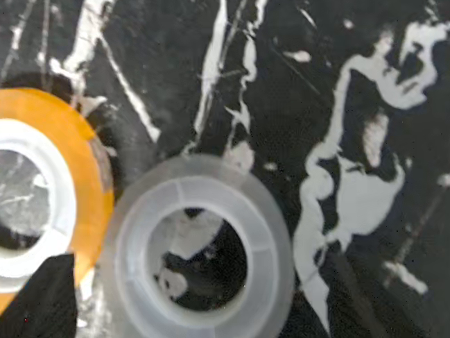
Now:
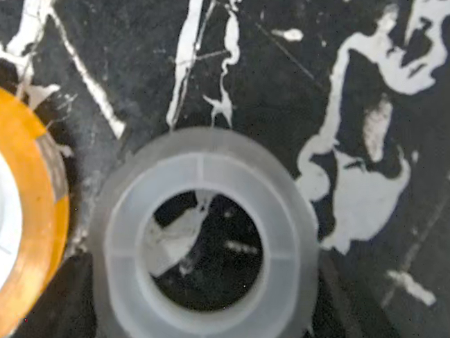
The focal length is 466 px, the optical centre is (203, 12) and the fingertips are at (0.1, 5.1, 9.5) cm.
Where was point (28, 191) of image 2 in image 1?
[81, 183]
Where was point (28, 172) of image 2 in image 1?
[81, 168]
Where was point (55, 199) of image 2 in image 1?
[102, 191]
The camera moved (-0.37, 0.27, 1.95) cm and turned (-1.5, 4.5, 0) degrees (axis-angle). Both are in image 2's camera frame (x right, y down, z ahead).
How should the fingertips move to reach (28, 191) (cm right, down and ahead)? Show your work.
Same point in image 1: (81, 183)
Lens distortion: small, but non-square pixels can throw off triangulation
Depth by eye ≈ 9.6 cm
Right of the camera ≈ -3.6 cm
Down from the camera ≈ 3.4 cm
From the fingertips = (right, down, depth) − fingertips = (-3.6, 3.4, 9.6) − (0.1, 5.1, 9.5) = (-3.7, -1.7, 0.1) cm
Between the fingers? maybe
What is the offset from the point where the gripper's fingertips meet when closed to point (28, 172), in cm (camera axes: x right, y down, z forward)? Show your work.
Same point in image 1: (81, 168)
Lens distortion: small
With the camera's turn undone = (81, 168) rotated by (1.5, -4.5, 0) degrees = (42, 158)
Parallax in x = 42 − 28 = 14 px
Pixels from centre = 42 − 203 = -161 px
Depth = (focal length × move right − pixels from centre × move ahead) ÷ parallax = (466 × (-0.37) − (-161) × 1.95) ÷ 14 = (-172.42 − (-313.95)) ÷ 14 = 141.53 ÷ 14 = 10.1 cm
Right of the camera ≈ -3.8 cm
Down from the camera ≈ 3.2 cm
From the fingertips = (right, down, depth) − fingertips = (-3.8, 3.2, 10.1) − (0.1, 5.1, 9.5) = (-3.9, -1.9, 0.6) cm
Between the fingers? maybe
